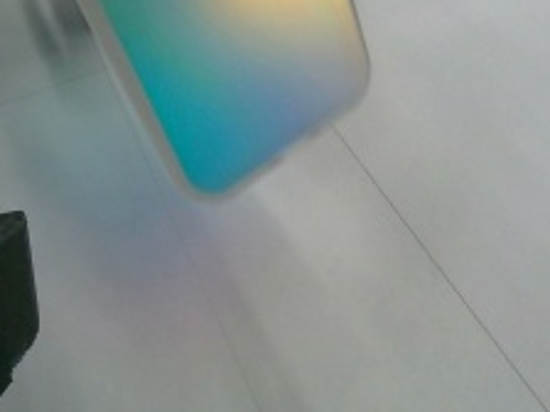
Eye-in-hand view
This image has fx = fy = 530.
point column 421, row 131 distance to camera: 0.268 metres
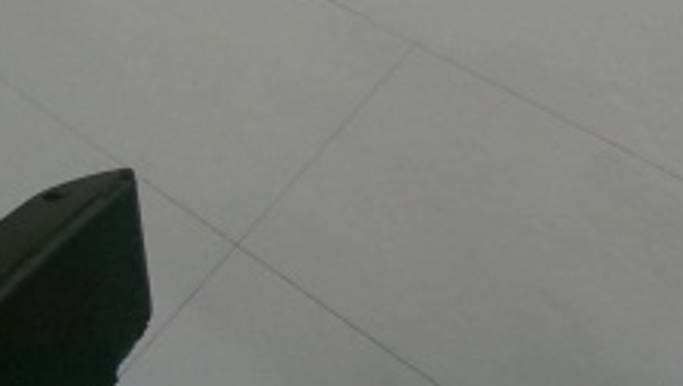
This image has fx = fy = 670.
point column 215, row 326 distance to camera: 0.189 metres
